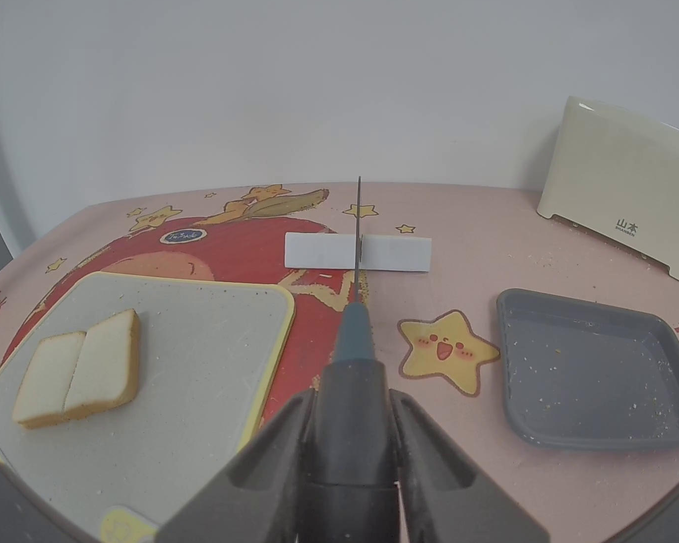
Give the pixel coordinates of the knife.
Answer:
(357,229)

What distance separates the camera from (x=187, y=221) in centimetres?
29.9

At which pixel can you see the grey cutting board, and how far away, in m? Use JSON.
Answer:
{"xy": [207, 360], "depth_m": 0.136}

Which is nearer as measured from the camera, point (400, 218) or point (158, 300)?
point (158, 300)

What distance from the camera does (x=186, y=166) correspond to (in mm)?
374

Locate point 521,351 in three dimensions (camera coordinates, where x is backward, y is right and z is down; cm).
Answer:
(-12.2, 10.1, 4.6)

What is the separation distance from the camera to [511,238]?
224 mm

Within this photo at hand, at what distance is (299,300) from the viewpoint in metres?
0.176

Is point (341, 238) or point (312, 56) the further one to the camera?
point (312, 56)

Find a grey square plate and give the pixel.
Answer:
[603,369]

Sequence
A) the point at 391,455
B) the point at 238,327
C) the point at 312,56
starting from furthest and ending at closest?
the point at 312,56, the point at 238,327, the point at 391,455

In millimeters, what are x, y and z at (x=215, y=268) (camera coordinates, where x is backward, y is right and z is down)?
(-213, -108, -2)

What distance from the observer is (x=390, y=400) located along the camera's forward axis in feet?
0.266

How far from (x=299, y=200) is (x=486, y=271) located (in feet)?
0.786

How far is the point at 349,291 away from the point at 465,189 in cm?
26.8

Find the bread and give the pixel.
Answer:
[82,369]

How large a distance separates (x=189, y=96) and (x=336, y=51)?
226mm

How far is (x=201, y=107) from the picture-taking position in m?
0.316

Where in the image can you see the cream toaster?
(632, 185)

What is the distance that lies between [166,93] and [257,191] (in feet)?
0.728

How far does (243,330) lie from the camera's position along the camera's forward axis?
153 mm

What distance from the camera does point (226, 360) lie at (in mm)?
135
